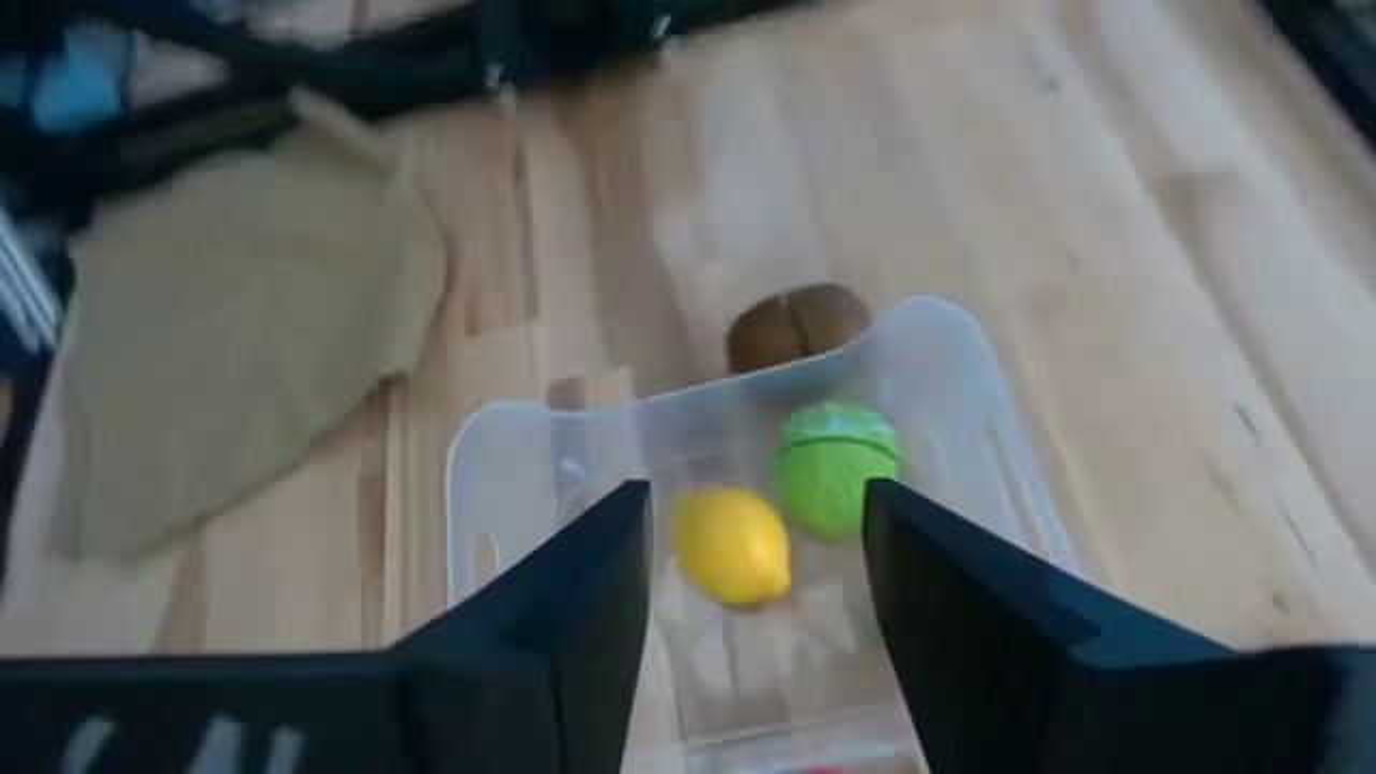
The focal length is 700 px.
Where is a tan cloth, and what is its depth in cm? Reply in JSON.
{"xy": [226, 323], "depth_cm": 40.0}
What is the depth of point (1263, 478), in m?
0.277
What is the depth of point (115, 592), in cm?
35.0
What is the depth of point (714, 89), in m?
0.416
